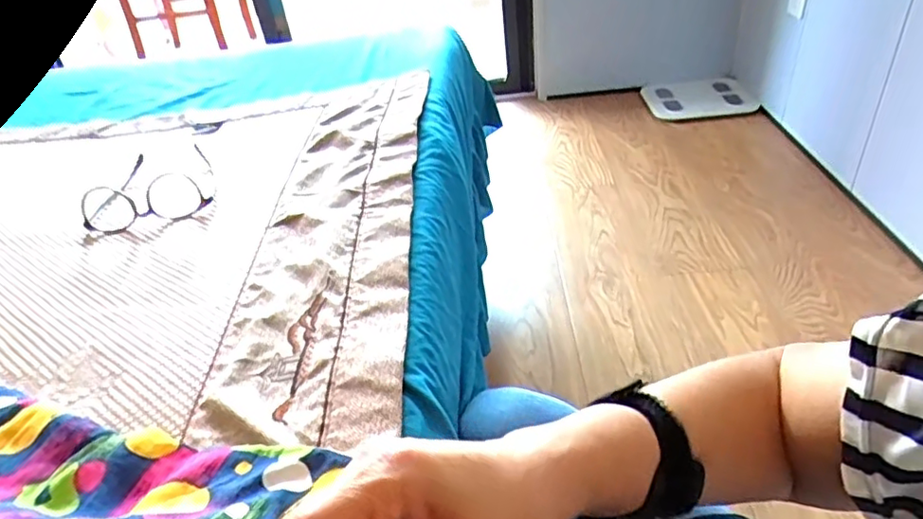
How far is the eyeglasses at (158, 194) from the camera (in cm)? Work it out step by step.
Edge pixels: (79, 205), (214, 176)
Physical span: about 15.7 cm
Apparent span = sqrt((214 - 79)^2 + (205 - 176)^2) = 138 px
Focal length: about 610 px
Distance = focal length * physical span / apparent span = 610 * 15.7 / 138 = 69.4 cm
